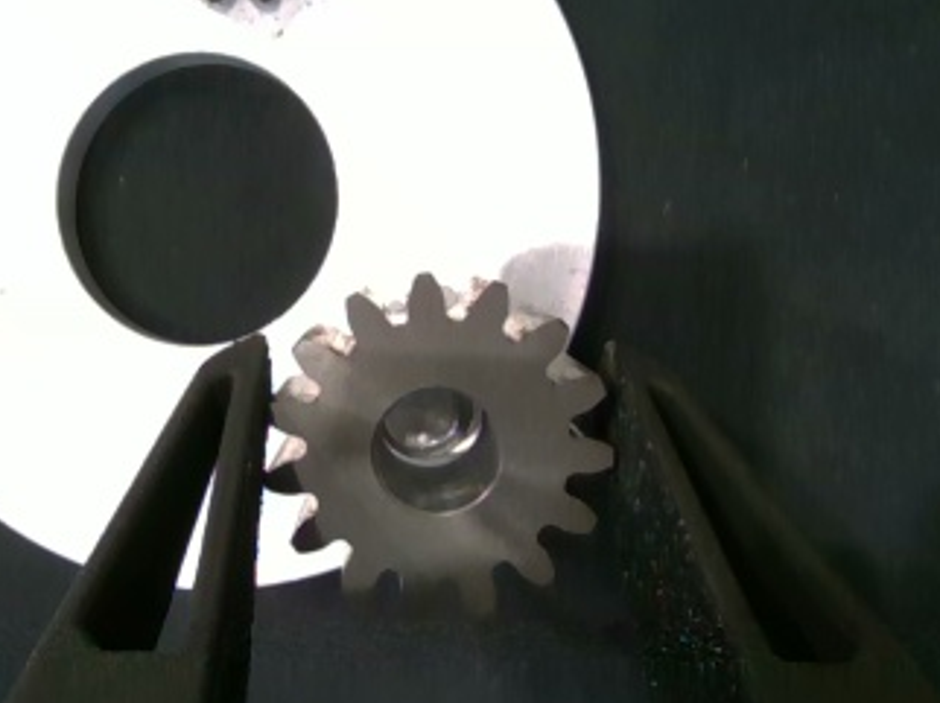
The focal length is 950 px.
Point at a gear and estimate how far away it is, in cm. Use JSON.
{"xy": [433, 456], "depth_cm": 12.4}
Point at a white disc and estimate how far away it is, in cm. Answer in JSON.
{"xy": [24, 24], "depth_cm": 16.7}
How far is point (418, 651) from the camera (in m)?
0.171
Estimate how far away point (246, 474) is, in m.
0.097
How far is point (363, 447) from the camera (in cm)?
11.2
